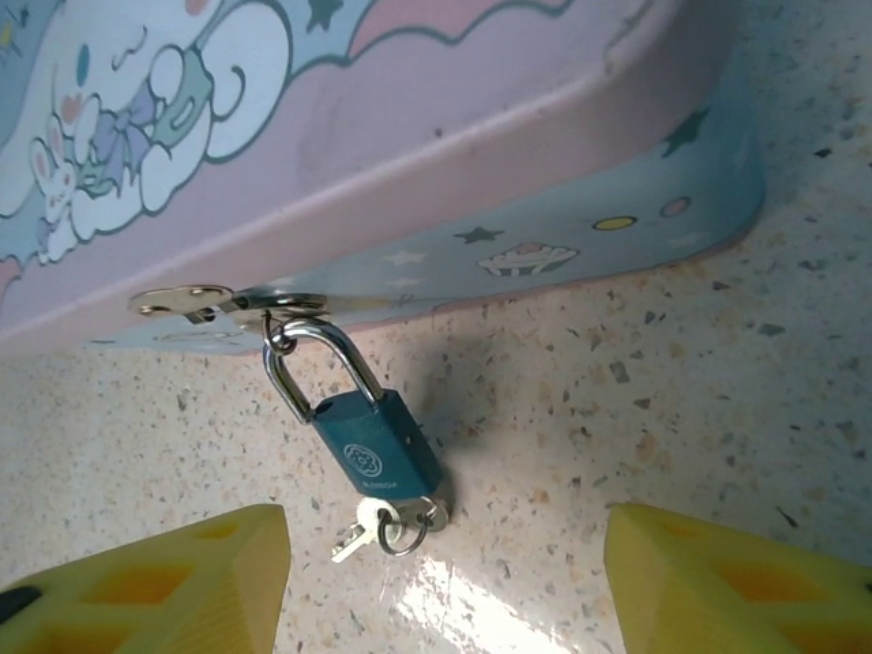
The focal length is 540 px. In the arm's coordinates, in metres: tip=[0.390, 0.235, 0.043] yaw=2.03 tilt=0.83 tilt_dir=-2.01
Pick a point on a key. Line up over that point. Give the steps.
Key: at (361, 534)
Where the gripper would land: (527, 505)
Offset right in the image ≈ -0.049 m
Offset up in the image ≈ -0.011 m
Image right, in the arm's axes = (cos(yaw), sin(yaw)) = (cos(2.03), sin(2.03)) = (-0.443, 0.896)
Image up, in the arm's axes = (-sin(yaw), cos(yaw)) = (-0.896, -0.443)
Move = offset right × image right + offset up × image up = -0.049 × (-0.443, 0.896) + (-0.011) × (-0.896, -0.443) = (0.032, -0.039) m
Target = tip + move = (0.390, 0.235) + (0.032, -0.039) = (0.422, 0.196) m
Length of the move = √(0.032² + (-0.039)²) = 0.050 m
Lined up before the move (within 0.02 m)? 0.050 ≥ 0.02, so no
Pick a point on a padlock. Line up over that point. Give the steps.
Padlock: at (368, 428)
Where the gripper would land: (527, 505)
Offset right in the image ≈ -0.022 m
Offset up in the image ≈ 0.018 m
Image right, in the arm's axes = (cos(yaw), sin(yaw)) = (cos(2.03), sin(2.03)) = (-0.443, 0.896)
Image up, in the arm's axes = (-sin(yaw), cos(yaw)) = (-0.896, -0.443)
Move = offset right × image right + offset up × image up = -0.022 × (-0.443, 0.896) + 0.018 × (-0.896, -0.443) = (-0.006, -0.028) m
Target = tip + move = (0.390, 0.235) + (-0.006, -0.028) = (0.384, 0.207) m
Length of the move = √((-0.006)² + (-0.028)²) = 0.029 m
Lined up before the move (within 0.02 m)? 0.029 ≥ 0.02, so no
